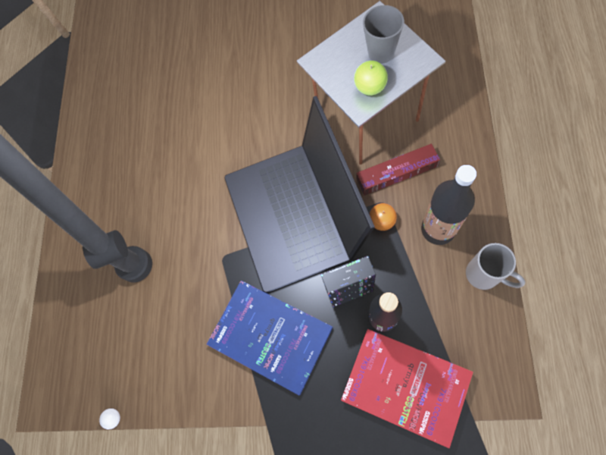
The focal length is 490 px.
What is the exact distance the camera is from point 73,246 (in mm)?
1171

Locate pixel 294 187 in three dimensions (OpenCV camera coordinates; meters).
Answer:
(-0.020, -0.093, 1.140)

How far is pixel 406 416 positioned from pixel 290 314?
12.10 inches

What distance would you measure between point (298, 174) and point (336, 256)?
217 mm

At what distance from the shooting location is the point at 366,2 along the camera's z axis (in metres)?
1.293

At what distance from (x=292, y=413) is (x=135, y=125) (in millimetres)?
803

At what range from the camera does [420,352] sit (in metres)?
0.987

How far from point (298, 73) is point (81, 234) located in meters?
0.665

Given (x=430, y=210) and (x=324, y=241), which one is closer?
(x=430, y=210)

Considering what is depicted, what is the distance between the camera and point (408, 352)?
99.0 cm

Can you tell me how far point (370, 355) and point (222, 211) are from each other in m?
0.473

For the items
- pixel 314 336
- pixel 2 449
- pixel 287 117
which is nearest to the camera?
pixel 2 449

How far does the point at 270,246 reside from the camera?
3.619 ft

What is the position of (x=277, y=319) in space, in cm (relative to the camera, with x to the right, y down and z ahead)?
(-5.4, 19.7, 104.6)

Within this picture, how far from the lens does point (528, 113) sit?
2078 mm

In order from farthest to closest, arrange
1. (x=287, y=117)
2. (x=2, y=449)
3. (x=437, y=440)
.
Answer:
1. (x=287, y=117)
2. (x=437, y=440)
3. (x=2, y=449)

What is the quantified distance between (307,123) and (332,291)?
15.63 inches

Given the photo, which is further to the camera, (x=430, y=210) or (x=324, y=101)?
(x=324, y=101)

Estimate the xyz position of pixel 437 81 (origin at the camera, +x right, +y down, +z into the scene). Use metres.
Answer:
(0.330, -0.358, 1.199)

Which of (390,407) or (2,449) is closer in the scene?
(2,449)

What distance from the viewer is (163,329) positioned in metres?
1.086

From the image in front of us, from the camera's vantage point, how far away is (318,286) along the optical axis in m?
1.076

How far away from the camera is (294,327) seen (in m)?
1.038
